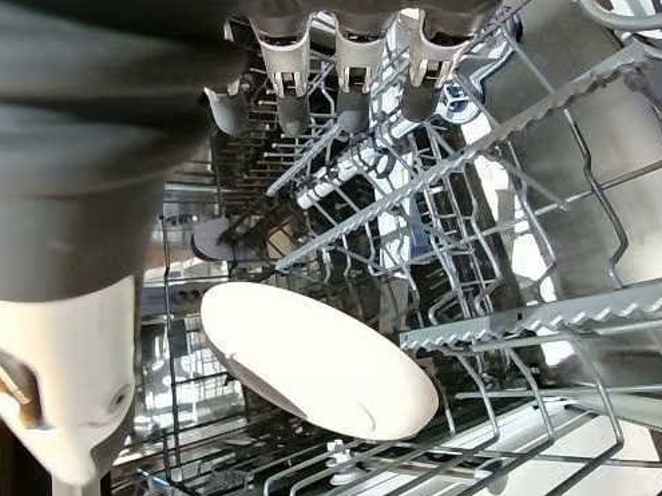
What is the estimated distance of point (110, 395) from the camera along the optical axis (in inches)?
3.13

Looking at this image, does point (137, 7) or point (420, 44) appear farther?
point (420, 44)

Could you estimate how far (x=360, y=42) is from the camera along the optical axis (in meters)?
0.143

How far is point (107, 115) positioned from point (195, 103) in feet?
0.044

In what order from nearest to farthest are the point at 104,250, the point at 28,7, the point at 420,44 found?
the point at 28,7 → the point at 104,250 → the point at 420,44

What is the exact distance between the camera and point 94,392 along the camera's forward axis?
77 millimetres

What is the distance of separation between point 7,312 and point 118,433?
0.144ft

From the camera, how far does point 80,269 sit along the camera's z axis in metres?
0.060

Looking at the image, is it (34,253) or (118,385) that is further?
(118,385)

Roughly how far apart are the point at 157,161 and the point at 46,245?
0.019 metres

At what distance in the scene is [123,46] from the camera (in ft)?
0.149

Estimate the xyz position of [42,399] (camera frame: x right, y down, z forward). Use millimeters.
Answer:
(-52, 27, 72)

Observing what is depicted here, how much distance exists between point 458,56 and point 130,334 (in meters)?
0.144

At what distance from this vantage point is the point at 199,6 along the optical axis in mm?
50

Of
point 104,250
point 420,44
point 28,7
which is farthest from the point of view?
point 420,44

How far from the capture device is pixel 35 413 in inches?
2.97

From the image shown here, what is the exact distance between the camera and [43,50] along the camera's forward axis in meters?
0.042

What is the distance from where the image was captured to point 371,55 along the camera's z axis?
0.155 metres

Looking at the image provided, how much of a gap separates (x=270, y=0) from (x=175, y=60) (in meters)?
0.035

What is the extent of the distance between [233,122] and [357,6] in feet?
0.407

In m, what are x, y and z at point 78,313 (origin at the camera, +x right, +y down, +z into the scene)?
(-0.040, 0.010, 0.064)

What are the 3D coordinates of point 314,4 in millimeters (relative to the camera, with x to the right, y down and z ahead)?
(-3, -46, 80)
